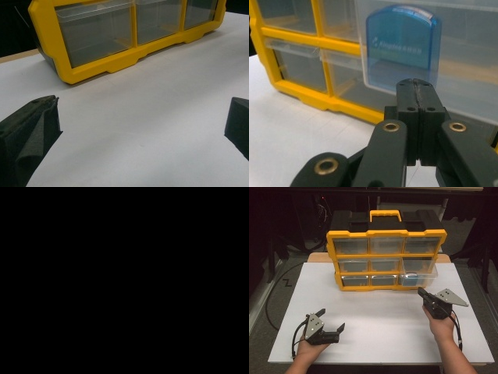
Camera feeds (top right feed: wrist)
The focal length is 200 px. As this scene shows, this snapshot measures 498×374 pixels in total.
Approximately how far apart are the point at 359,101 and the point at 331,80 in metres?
0.054

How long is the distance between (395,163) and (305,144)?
243mm

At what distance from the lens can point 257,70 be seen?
0.470 meters

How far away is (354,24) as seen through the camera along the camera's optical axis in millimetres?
236

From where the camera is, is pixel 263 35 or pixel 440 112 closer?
pixel 440 112

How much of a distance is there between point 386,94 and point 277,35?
0.189m

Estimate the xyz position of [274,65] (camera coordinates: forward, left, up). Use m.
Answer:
(0.362, 0.168, 0.049)

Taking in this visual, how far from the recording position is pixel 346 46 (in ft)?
0.822

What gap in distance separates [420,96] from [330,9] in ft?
0.644

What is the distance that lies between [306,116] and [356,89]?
9.9 centimetres

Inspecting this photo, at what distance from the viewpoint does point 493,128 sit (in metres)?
0.200

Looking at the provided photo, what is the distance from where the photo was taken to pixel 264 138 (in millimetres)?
289

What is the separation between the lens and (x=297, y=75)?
0.346m

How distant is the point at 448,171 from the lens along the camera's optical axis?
0.239 feet

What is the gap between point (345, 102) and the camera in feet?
1.010

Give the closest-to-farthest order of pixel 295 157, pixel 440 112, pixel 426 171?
pixel 440 112
pixel 426 171
pixel 295 157

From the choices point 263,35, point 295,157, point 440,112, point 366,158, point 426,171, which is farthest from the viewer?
point 263,35

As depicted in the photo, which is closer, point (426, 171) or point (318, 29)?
point (426, 171)

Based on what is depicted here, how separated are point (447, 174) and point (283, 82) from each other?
35.4cm

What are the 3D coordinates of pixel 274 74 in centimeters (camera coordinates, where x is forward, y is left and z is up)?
(36.7, 17.1, 3.4)

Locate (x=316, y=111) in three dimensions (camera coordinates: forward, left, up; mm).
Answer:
(334, 90, -30)

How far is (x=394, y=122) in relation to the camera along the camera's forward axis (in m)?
0.077

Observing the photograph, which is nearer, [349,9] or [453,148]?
[453,148]
